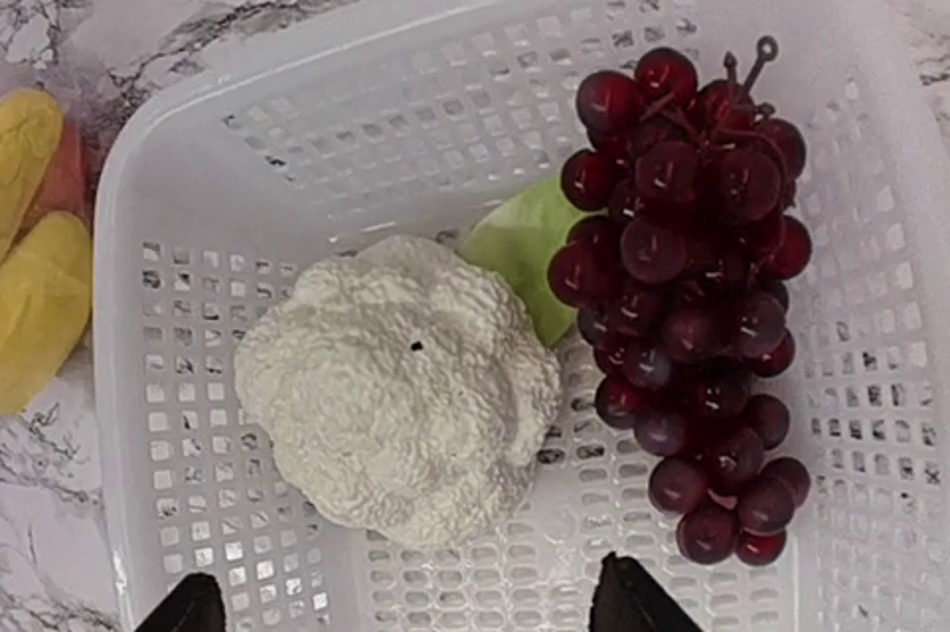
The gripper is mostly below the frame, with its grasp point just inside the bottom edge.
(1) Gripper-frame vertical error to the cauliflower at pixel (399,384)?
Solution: Down: 1.4 in
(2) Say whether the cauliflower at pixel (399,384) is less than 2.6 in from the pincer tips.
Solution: No
